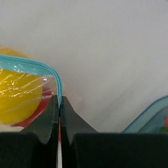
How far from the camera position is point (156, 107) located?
0.26 m

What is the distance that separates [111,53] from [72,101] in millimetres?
128

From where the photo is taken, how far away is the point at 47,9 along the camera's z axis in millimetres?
430

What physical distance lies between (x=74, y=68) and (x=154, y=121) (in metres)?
0.17

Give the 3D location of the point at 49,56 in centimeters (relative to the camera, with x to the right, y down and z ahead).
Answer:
(-7.2, -5.8, 38.2)

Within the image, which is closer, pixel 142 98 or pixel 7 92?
pixel 7 92

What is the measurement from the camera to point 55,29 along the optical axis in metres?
0.41

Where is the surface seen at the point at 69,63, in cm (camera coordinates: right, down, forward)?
(-3.0, -4.2, 37.7)

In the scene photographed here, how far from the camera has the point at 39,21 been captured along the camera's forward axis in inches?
16.42

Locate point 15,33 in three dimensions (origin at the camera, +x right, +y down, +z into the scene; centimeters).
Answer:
(-15.6, -11.4, 40.3)

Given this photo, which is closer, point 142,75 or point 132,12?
point 142,75

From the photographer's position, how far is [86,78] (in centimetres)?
36.6

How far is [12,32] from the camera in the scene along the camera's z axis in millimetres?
404

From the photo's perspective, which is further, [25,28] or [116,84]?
[25,28]

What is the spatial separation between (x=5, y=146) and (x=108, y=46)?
0.38 meters

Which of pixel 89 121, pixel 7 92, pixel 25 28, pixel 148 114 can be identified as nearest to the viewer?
pixel 7 92

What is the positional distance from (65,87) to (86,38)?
0.12 m

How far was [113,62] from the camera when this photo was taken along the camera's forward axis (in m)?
0.38

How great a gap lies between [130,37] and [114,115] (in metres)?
0.17

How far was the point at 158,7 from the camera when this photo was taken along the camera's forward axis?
1.424 ft

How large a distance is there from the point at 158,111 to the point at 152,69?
132 mm

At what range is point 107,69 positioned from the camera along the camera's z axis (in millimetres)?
373

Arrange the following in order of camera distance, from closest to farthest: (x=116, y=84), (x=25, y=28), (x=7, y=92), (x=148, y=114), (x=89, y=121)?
(x=7, y=92) < (x=148, y=114) < (x=89, y=121) < (x=116, y=84) < (x=25, y=28)
